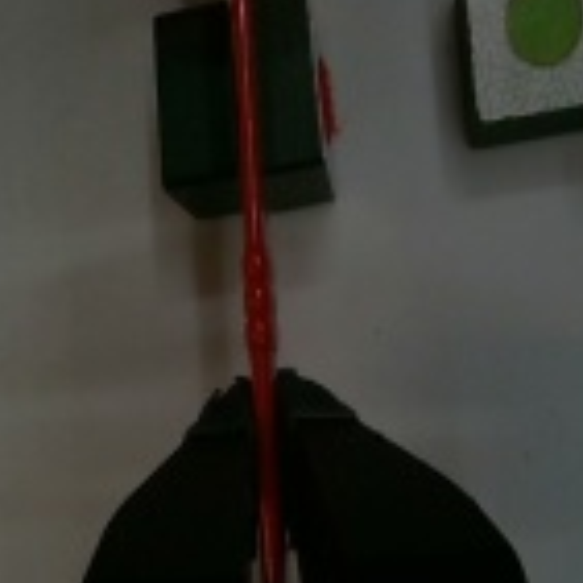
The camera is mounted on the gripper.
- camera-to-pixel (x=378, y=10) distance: 7.8 inches
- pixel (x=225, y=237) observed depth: 7.9 inches
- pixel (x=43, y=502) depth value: 8.0 inches
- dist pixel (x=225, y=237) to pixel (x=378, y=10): 2.7 inches
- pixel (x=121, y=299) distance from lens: 8.1 inches
